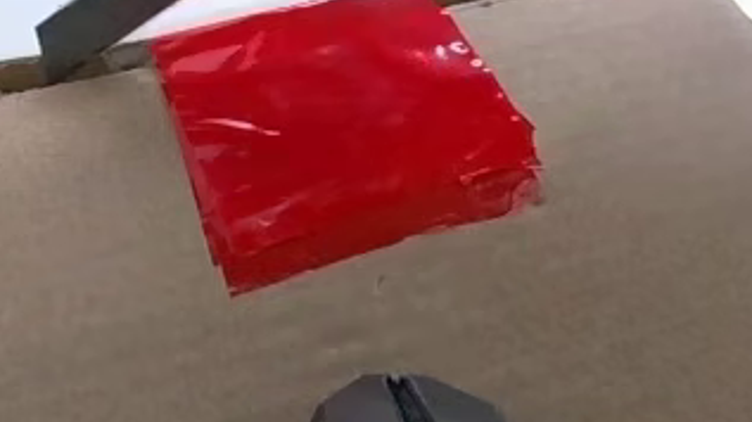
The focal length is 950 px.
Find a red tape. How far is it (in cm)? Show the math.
Location: (345, 124)
Edge pixels: (188, 168), (497, 82)
Apparent span = √((497 − 188)² + (168 − 82)²) = 321 px
Actual span ≈ 4.5 cm
Distance from the camera = focal length × actual span ÷ apparent span = 950 × 4.5 ÷ 321 = 13.3 cm
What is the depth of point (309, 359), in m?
0.108
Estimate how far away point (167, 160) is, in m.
0.126
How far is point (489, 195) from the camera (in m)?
0.122
